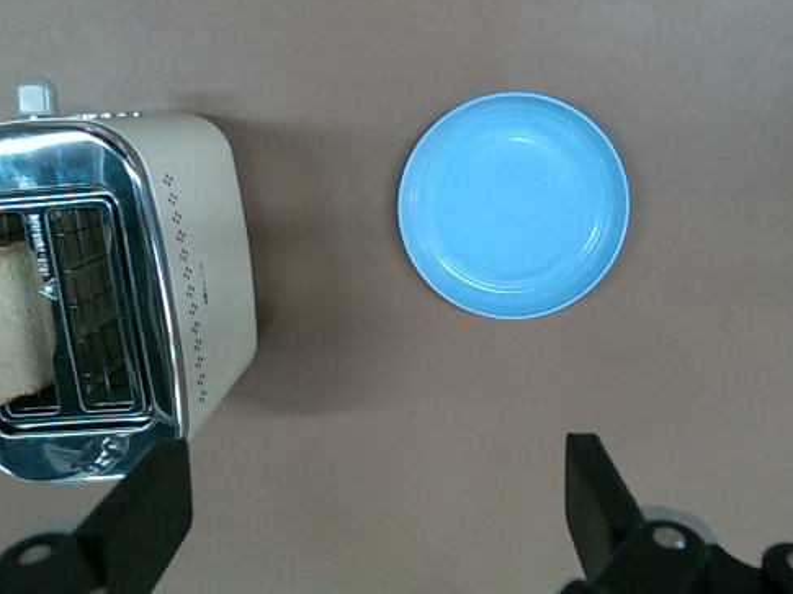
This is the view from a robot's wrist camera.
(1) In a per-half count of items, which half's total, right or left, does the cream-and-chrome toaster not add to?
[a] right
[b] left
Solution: [a] right
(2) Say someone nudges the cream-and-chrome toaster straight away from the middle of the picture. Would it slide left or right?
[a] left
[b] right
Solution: [a] left
